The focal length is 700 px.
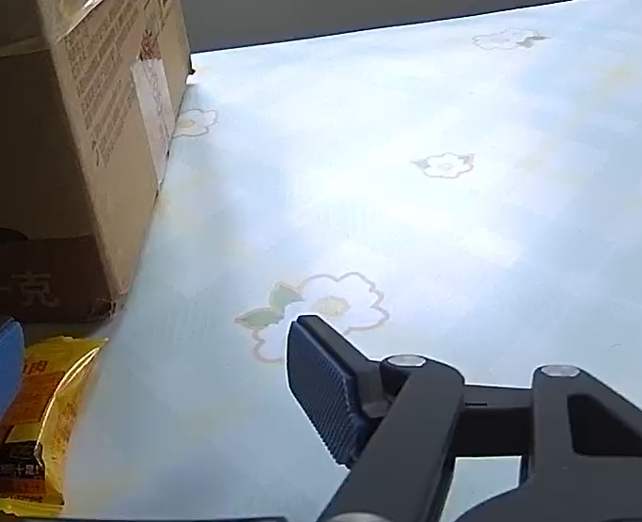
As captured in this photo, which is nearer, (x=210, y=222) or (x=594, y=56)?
(x=210, y=222)

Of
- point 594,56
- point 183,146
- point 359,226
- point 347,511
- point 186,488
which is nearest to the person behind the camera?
point 347,511

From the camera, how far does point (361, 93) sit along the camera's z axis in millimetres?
346

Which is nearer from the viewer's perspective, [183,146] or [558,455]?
[558,455]

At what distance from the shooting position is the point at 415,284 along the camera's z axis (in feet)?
0.74

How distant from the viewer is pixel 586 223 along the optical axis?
24.3 centimetres

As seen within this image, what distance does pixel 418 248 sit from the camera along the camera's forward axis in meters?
0.24

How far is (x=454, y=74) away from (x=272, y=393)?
224 mm

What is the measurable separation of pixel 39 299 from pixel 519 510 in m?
0.18

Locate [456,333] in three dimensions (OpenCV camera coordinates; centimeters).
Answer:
(4.1, 2.2, 20.7)

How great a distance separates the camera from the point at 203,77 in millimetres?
385

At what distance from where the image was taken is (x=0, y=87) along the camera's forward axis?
17.0 cm

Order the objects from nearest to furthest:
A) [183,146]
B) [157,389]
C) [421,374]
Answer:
[421,374] < [157,389] < [183,146]

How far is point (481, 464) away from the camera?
15.5cm

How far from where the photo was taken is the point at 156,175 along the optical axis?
28.0 cm

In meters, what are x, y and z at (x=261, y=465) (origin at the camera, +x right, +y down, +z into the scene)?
(-0.013, 0.052, 0.174)

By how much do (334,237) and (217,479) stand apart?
106 millimetres

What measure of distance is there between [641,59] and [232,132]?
230 mm

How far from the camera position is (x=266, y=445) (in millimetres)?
179

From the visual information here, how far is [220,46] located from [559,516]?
1.53 metres

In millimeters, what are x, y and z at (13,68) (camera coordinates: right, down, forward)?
(-80, -50, 167)

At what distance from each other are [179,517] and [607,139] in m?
0.23
